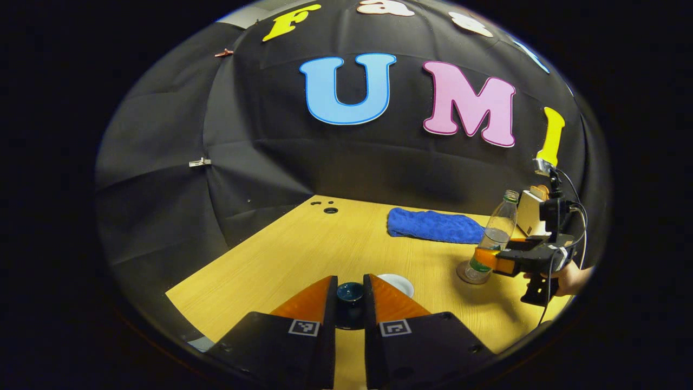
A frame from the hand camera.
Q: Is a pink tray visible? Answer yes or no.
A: no
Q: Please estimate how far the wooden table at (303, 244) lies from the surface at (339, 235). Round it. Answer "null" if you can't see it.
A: 4 inches
